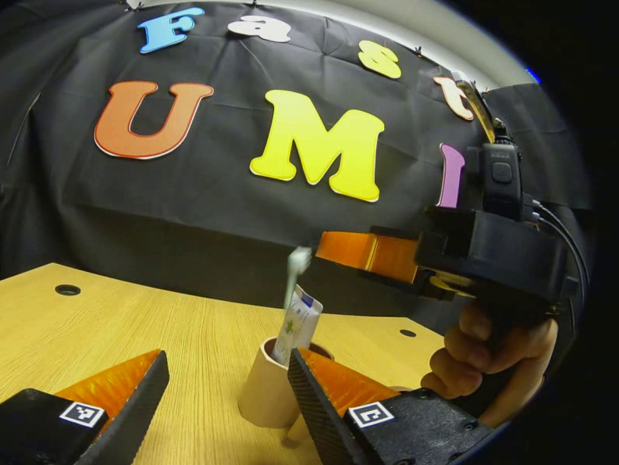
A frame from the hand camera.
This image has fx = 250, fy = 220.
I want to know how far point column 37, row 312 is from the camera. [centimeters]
17.8 cm
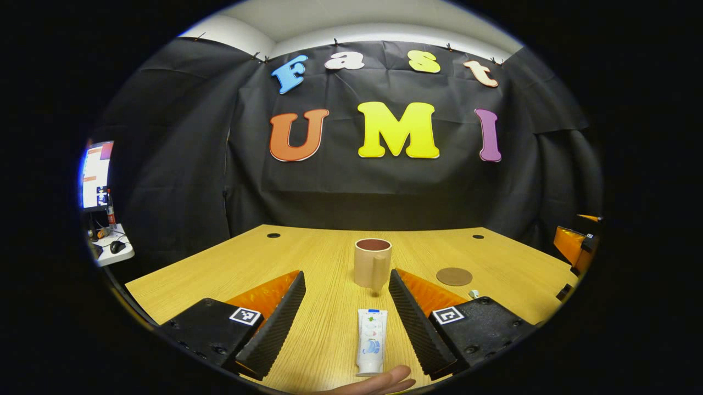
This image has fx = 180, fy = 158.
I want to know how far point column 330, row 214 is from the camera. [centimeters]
72.6 cm
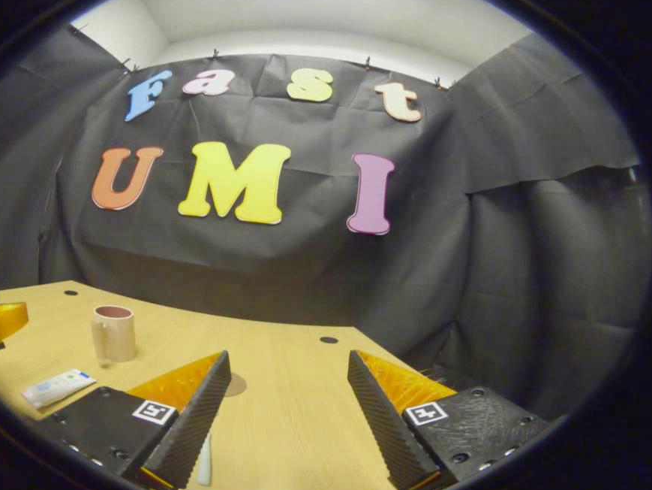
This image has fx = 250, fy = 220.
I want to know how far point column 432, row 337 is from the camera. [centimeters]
78.8 cm
